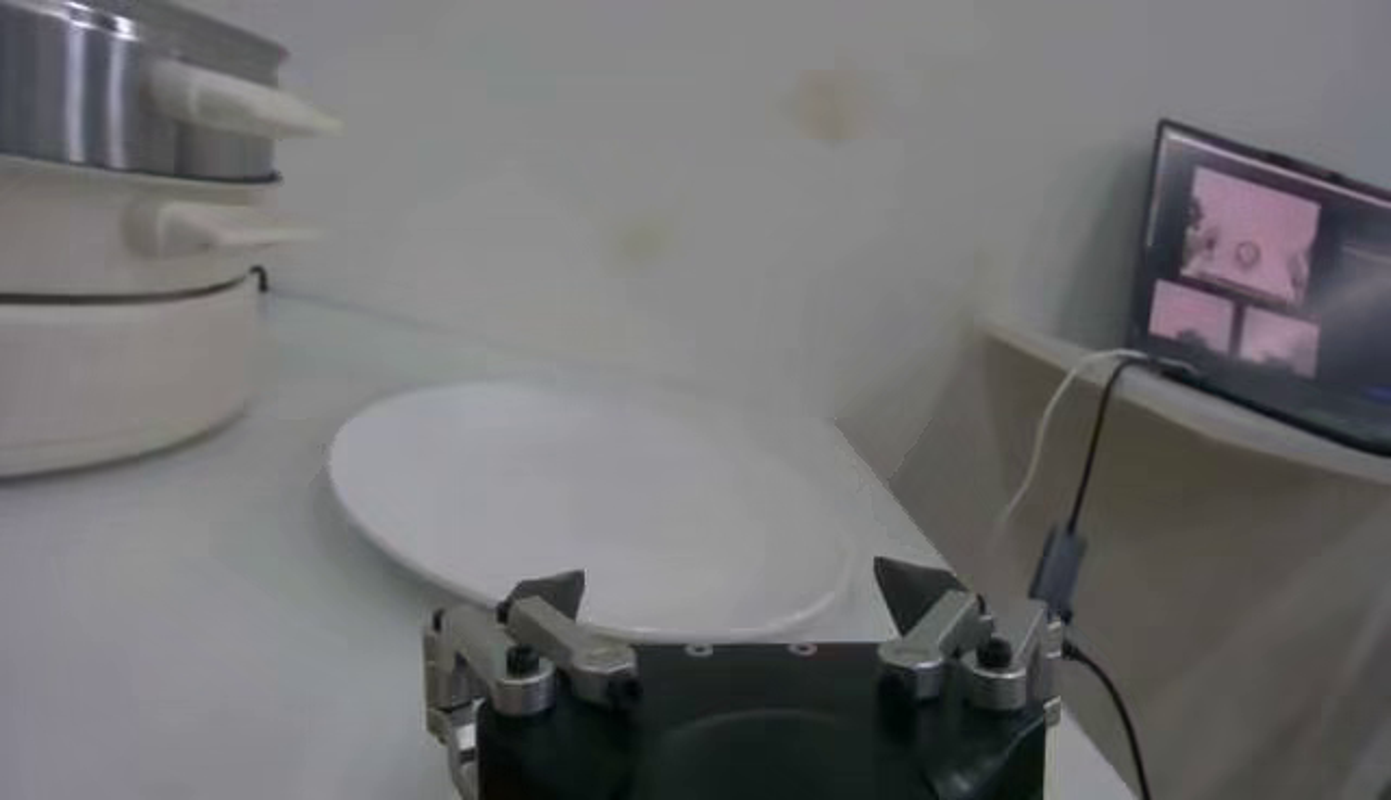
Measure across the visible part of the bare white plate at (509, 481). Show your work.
Physical size ≈ 29.4 cm
Edge pixels: (331, 448), (849, 568)
Size in the image = √((849 - 331)² + (568 - 448)²) = 532 px
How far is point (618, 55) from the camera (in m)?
0.701
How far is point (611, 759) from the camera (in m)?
0.129
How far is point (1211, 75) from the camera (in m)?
0.765
